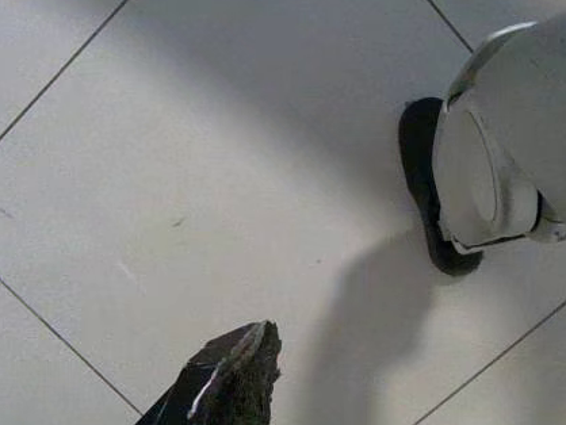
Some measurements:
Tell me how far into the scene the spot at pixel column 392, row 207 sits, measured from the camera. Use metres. about 0.585 metres
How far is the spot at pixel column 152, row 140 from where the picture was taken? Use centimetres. about 61.8 centimetres
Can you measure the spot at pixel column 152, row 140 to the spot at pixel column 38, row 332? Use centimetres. about 25.8 centimetres
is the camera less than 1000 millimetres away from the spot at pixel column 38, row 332 yep
